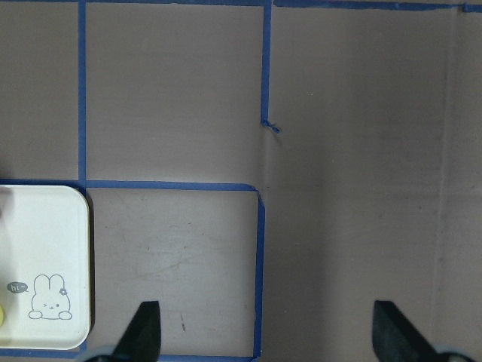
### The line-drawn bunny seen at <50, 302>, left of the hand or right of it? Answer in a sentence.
Compared with the jaws, the line-drawn bunny seen at <50, 302> is off to the left.

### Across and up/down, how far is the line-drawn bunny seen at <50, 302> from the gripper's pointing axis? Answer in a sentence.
Aligning the claw with the line-drawn bunny seen at <50, 302> in the end effector's frame takes 27.7 centimetres left and 14.1 centimetres down.

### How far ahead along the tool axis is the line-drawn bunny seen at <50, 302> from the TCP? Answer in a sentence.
Measured along the approach axis, the fingertips are short of the line-drawn bunny seen at <50, 302> by 30.0 centimetres.

